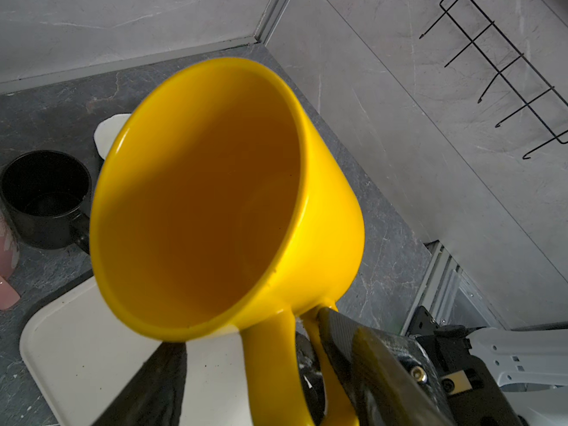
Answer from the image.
Q: Which direction, right or left from the camera's perspective, does the handle travel if someone pushes it directly toward the black mug?
A: left
Q: Which appears later when sweeping across the photo from right to left, the handle or the black mug?
A: the black mug
